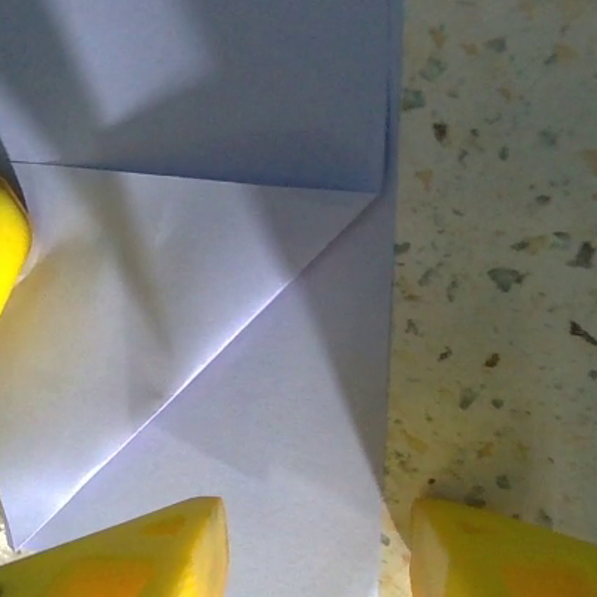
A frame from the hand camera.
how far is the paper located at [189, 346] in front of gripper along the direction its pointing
2.2cm.
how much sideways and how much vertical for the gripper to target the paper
Left by 2.3cm; up by 2.1cm.
